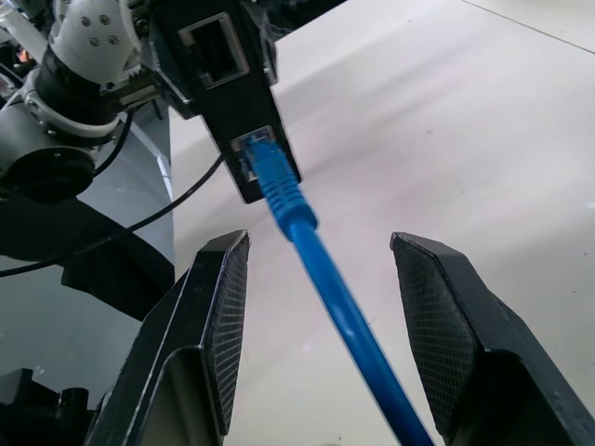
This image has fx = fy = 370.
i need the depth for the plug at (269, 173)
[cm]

Close to 10.2 cm.

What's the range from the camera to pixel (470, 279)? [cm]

About 6.8 cm from the camera.

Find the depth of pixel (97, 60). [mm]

Pixel (97, 60) sits about 212 mm away.

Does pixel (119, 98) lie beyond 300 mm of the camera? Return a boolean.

false

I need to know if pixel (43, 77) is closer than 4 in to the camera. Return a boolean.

false

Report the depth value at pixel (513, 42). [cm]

It's roughly 31.1 cm from the lens.

